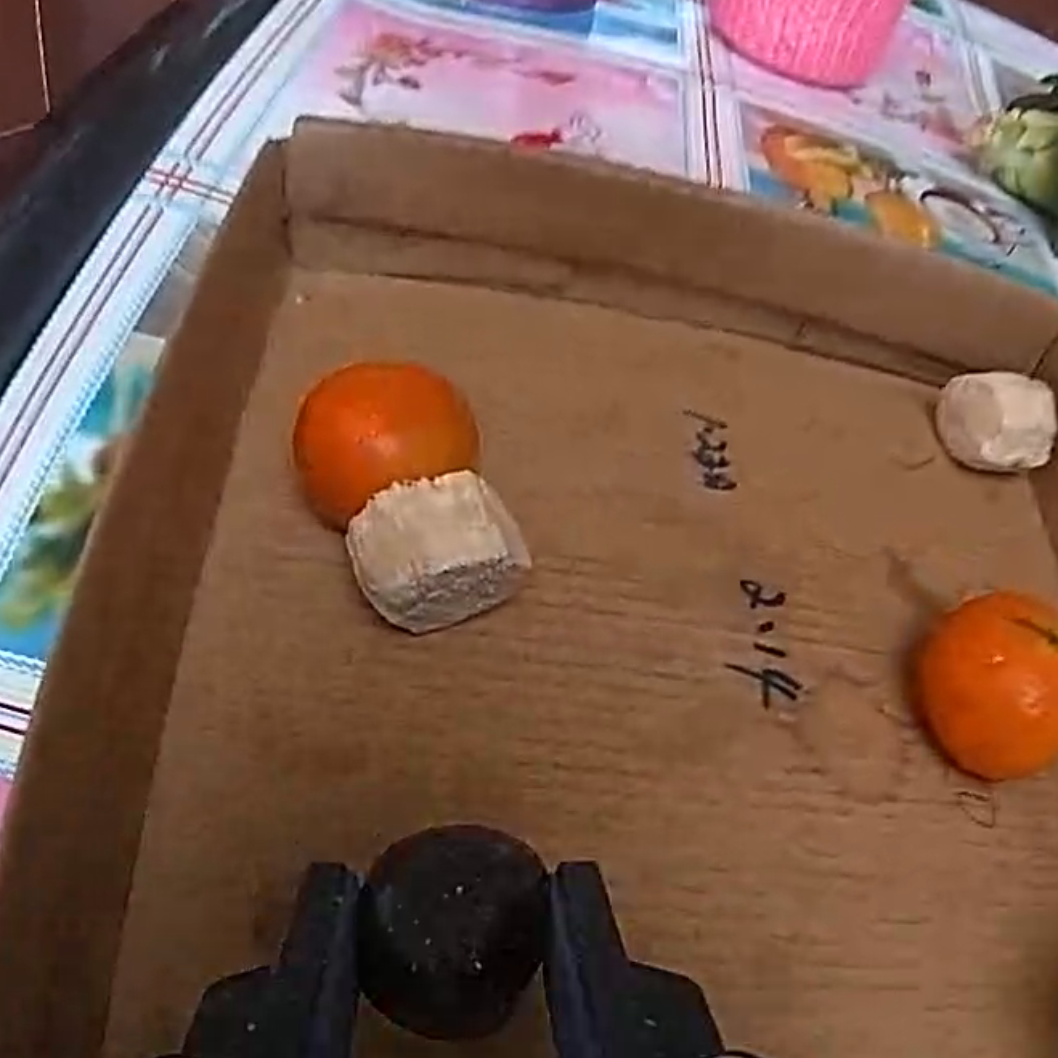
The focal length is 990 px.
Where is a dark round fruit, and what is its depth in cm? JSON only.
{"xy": [453, 931], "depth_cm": 11.2}
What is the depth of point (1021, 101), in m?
0.30
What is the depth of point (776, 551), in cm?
19.2
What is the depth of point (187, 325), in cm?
15.9
